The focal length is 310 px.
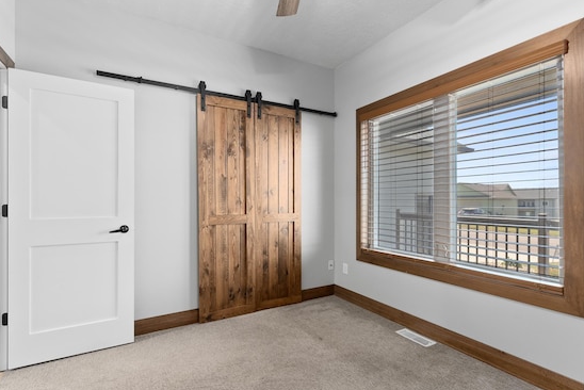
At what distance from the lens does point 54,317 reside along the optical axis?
2.22m

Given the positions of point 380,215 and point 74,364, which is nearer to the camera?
point 74,364

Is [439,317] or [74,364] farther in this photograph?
[439,317]

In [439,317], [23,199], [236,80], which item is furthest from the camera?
[236,80]

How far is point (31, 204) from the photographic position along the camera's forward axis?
7.10 feet

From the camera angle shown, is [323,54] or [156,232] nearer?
[156,232]

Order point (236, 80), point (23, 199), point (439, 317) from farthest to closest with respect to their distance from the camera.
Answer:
point (236, 80)
point (439, 317)
point (23, 199)

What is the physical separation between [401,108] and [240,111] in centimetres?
158

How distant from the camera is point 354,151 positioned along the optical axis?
358 cm

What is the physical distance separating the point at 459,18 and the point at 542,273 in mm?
1946

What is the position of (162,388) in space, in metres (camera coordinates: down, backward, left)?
(1.21, -1.91, 0.81)

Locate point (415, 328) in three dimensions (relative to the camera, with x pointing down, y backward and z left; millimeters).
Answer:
(1184, -2804, -1082)

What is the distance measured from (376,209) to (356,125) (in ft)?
3.17

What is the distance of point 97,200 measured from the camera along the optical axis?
2.38 metres

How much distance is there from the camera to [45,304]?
2197mm

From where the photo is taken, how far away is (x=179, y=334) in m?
2.68

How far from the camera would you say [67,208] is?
2.28 m

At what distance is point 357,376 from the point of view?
2.07 meters

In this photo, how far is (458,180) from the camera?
102 inches

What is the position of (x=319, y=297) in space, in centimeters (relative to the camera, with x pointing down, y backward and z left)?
(122, -371, -32)

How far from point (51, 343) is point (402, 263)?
2.92 meters

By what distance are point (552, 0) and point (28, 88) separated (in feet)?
11.5

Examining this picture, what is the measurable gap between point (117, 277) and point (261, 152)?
1.78 m
